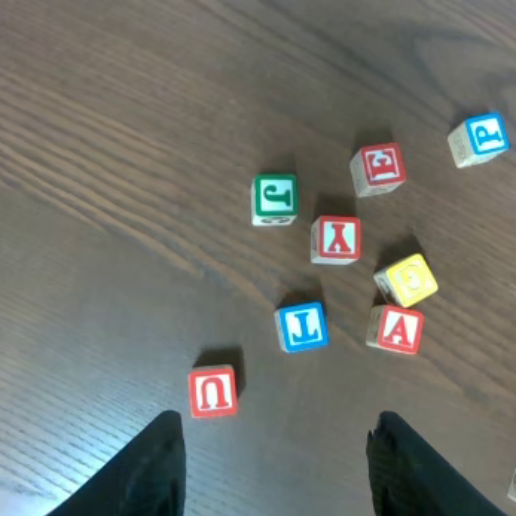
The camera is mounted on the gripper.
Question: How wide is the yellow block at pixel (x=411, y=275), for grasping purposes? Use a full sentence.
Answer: The estimated width of the yellow block at pixel (x=411, y=275) is 1.2 in.

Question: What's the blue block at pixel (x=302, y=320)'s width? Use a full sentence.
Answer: Edge to edge, the blue block at pixel (x=302, y=320) spans 1.3 in.

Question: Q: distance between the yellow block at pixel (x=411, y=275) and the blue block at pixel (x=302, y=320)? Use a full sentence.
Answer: A string stretched from the yellow block at pixel (x=411, y=275) to the blue block at pixel (x=302, y=320) would measure 3.3 in.

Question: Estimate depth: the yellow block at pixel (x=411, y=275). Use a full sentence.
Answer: The yellow block at pixel (x=411, y=275) lies at roughly 13.6 in from the camera.

